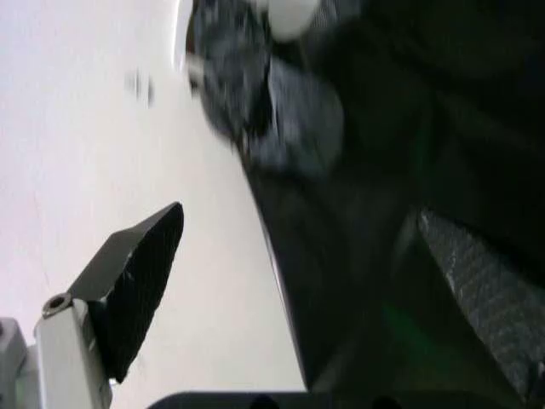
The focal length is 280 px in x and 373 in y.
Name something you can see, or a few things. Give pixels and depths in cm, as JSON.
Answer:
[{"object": "bag", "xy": [374, 214], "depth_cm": 19.5}]

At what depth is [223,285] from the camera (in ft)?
1.160

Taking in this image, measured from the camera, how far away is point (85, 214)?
37.0 centimetres

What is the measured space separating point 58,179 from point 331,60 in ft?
1.196

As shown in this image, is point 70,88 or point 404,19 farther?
point 70,88

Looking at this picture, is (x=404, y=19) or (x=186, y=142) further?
(x=186, y=142)

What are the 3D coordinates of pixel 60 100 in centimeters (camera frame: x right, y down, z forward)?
(-22.7, -8.6, 29.5)

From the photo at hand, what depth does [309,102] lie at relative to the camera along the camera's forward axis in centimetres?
17.8

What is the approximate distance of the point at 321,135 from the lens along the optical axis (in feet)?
0.613

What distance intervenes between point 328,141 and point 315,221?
0.143 ft

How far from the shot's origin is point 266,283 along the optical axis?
330mm

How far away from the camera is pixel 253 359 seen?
0.408 meters

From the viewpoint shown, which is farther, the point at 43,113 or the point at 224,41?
the point at 43,113

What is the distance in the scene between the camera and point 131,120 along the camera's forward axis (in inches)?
11.07

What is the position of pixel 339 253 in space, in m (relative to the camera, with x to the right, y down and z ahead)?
(0.051, 0.026, 0.201)

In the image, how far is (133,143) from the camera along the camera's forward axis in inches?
11.58

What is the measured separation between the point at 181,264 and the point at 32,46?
0.232m

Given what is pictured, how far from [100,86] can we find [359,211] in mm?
262
